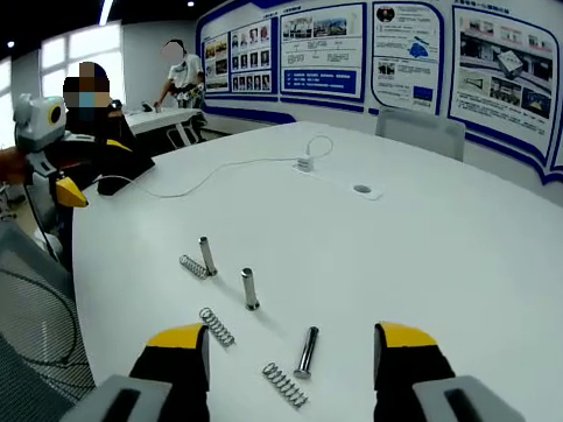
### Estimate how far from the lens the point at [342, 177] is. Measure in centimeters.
60.7 cm.

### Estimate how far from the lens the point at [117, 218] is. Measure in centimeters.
45.5 cm.

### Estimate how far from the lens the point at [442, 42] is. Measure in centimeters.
131.8 cm.

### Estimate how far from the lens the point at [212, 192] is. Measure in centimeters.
54.1 cm.

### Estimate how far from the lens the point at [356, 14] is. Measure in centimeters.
172.5 cm.

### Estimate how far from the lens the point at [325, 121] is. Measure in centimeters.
258.7 cm.

